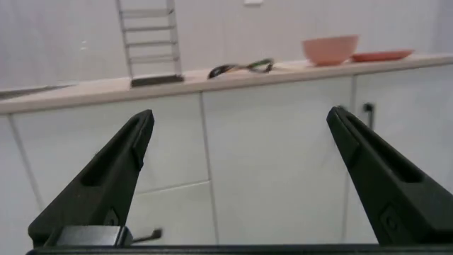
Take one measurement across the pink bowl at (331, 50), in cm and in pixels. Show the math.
Real size ≈ 13.5 cm
Edge pixels: (305, 53), (355, 48)
Size in the image = √((355 − 305)² + (53 − 48)²) = 50 px
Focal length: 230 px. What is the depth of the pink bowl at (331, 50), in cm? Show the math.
Depth = focal length × real size / size in the image = 230 × 13.5 / 50 = 62.1 cm
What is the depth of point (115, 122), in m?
0.498
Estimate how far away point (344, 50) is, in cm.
61.9
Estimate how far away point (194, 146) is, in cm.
54.7
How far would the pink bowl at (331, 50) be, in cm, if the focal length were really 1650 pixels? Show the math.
Depth = focal length × real size / size in the image = 1650 × 13.5 / 50 = 445.5 cm
